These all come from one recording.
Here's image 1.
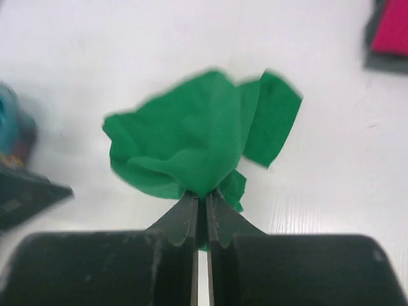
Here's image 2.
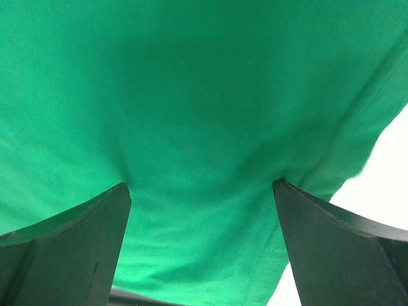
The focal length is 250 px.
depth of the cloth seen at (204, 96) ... 12.9 centimetres
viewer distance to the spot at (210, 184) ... 15.8 centimetres
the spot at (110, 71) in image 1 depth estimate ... 48.3 centimetres
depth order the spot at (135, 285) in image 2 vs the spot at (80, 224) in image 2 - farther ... The spot at (135, 285) in image 2
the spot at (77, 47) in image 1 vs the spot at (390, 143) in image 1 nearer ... The spot at (390, 143) in image 1
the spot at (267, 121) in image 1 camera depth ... 38.4 centimetres
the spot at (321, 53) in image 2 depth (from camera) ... 11.3 centimetres
